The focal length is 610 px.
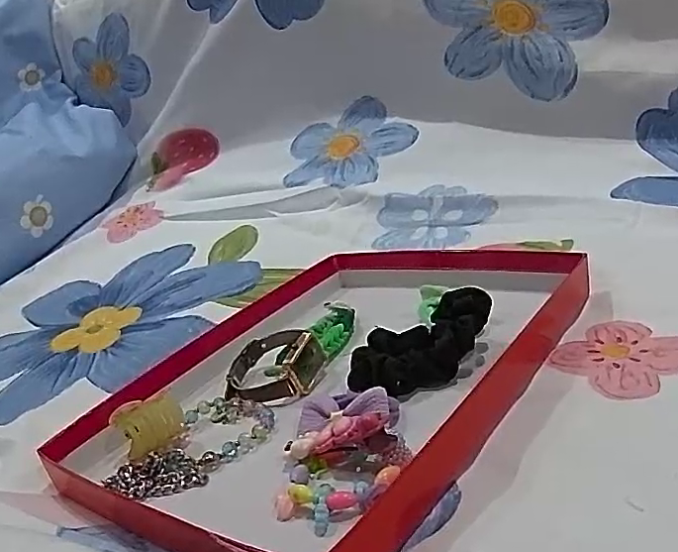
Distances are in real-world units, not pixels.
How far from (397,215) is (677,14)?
0.360m

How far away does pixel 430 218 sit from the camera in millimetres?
542

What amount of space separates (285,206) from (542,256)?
305 millimetres

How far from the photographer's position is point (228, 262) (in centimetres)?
56.0

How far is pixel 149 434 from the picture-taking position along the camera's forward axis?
0.995 feet

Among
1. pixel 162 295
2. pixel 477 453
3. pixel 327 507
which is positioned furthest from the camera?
pixel 162 295

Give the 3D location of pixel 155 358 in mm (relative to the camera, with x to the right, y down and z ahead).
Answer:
(-129, 55, 414)

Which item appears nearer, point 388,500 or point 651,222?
point 388,500

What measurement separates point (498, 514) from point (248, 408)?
0.546 ft

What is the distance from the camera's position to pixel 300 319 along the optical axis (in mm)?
437

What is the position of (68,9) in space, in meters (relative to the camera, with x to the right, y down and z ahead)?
(-0.410, -0.438, 0.828)

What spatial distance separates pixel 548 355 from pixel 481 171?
0.291 m

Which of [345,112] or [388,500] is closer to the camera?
[388,500]

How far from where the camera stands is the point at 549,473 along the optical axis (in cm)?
22.9

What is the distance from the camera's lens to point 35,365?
18.07 inches

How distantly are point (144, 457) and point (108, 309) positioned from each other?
25.7 cm

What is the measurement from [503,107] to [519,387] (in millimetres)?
389

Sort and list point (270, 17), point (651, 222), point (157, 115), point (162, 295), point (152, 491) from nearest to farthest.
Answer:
point (152, 491) → point (651, 222) → point (162, 295) → point (270, 17) → point (157, 115)

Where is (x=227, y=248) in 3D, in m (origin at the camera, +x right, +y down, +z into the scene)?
(-0.107, -0.029, 0.586)

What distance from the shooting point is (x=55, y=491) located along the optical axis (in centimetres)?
29.2

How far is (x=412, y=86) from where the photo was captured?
0.630m

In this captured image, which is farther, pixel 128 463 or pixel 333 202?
pixel 333 202

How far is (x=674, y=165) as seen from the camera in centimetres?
50.3
